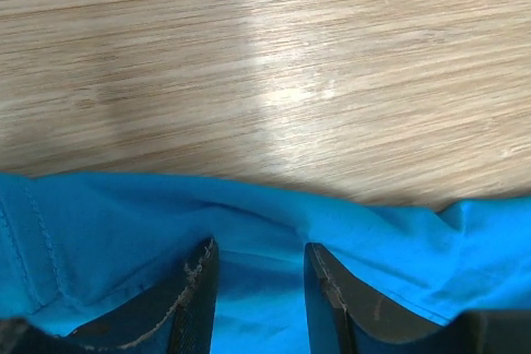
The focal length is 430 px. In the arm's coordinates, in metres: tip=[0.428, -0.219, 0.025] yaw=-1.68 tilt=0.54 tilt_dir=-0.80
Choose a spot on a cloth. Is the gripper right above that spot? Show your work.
Cloth: at (55, 251)
Going straight down, the gripper lands at: (259, 243)
Offset right in the image ≈ -0.065 m
Offset up in the image ≈ 0.012 m
Image right, in the arm's axes = (cos(yaw), sin(yaw)) = (cos(-1.68), sin(-1.68)) = (-0.109, -0.994)
Image up, in the arm's axes = (-sin(yaw), cos(yaw)) = (0.994, -0.109)
Move = offset right * image right + offset up * image up = -0.065 * (-0.109, -0.994) + 0.012 * (0.994, -0.109) = (0.019, 0.063) m
Goal = tip + move = (0.428, -0.219) + (0.019, 0.063) = (0.447, -0.156) m
Distance to move = sqrt(0.019^2 + 0.063^2) = 0.066 m
Lined up (within 0.02 m)? 0.066 >= 0.02, so no
